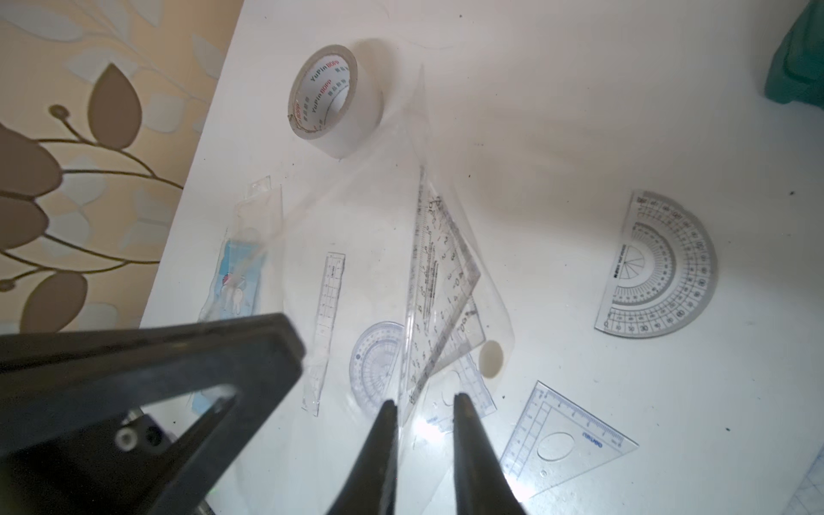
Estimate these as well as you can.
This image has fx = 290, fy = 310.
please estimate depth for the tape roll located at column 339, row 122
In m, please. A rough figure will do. I'd estimate 0.28 meters.
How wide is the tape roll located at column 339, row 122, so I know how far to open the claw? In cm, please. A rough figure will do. About 10 centimeters across.
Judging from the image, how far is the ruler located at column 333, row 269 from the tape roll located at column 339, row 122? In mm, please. Close to 142 millimeters.
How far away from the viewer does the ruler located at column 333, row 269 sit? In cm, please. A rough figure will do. I'd estimate 32 centimeters.
